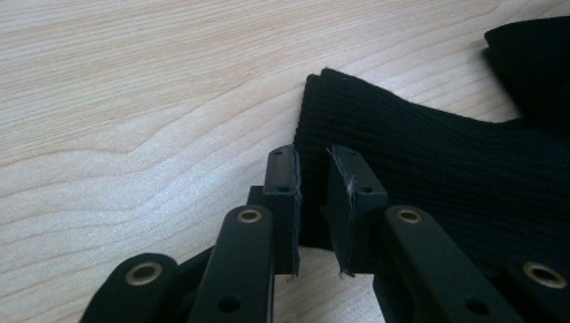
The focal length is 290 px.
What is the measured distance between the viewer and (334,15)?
0.16 m

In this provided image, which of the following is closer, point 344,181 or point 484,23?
point 344,181

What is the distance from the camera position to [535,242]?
0.10 metres

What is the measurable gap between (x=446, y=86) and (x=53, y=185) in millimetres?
185

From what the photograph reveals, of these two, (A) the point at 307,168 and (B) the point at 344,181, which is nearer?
(B) the point at 344,181

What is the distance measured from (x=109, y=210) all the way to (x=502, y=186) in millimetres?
147

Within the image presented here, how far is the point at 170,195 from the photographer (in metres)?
0.12

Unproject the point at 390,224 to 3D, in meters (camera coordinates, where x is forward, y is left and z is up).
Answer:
(0.066, -0.024, -0.014)

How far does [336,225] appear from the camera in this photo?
3.37 inches

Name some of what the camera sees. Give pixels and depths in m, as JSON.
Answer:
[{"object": "ribbed cuff", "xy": [403, 155], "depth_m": 0.105}]

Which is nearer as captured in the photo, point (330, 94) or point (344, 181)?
point (344, 181)

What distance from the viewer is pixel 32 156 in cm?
12.1

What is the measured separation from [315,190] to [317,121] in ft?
0.09

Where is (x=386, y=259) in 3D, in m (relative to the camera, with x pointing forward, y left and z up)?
(0.069, -0.024, -0.023)

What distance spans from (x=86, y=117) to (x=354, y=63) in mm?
130

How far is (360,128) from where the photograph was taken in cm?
11.0

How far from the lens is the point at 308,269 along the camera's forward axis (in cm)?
10.9

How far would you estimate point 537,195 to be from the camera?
103 millimetres
